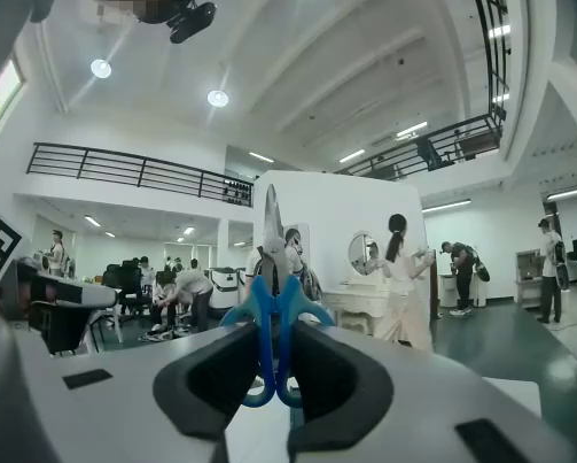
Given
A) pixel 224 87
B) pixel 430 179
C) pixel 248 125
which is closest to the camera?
pixel 430 179

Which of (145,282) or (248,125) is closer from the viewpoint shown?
(145,282)

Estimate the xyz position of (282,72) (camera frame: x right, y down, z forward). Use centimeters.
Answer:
(-9.5, -461.3, 401.6)

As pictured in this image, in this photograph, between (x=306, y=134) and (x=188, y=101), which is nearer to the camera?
(x=188, y=101)

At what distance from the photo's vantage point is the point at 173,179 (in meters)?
3.906

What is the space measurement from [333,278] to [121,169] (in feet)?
17.254

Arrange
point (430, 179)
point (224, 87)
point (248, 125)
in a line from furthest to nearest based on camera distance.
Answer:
point (248, 125), point (224, 87), point (430, 179)

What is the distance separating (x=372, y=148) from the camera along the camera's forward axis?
6.575 metres

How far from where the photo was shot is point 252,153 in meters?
5.945

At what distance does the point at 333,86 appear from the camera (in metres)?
4.247

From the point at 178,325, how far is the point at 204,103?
6.086m

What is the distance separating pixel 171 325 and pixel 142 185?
10.915 feet

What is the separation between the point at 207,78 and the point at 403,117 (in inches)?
261.31

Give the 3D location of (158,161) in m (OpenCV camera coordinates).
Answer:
(-3.301, -1.827, 3.598)

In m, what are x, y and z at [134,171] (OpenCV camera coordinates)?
(-3.728, -1.490, 3.207)

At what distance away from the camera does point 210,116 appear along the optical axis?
4.904 metres

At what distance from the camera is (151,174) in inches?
137.49

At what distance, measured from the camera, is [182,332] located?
2.136m

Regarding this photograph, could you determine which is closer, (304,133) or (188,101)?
(188,101)

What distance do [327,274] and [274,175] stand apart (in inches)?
108.78

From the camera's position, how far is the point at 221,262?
4.323m

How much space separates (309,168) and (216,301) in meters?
6.374

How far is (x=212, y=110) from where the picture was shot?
482.3 cm
